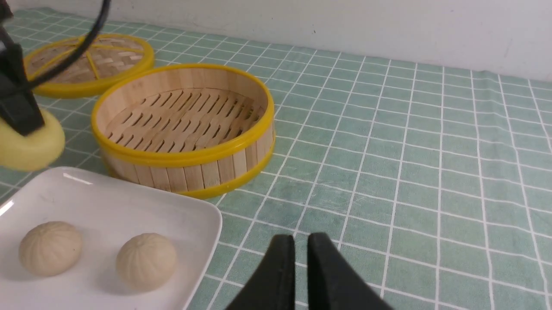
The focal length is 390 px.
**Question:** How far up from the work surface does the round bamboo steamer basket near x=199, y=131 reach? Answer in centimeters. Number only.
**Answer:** 6.8

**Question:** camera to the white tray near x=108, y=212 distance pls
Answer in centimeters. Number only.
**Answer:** 43.6

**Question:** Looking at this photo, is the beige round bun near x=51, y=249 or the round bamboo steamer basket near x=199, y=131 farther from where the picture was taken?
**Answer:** round bamboo steamer basket

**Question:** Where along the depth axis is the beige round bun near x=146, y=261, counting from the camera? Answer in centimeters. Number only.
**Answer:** 34.6

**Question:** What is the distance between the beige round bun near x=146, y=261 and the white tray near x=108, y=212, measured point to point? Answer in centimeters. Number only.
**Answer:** 12.0

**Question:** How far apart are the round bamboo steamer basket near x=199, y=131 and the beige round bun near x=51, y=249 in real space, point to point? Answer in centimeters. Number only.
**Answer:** 22.8

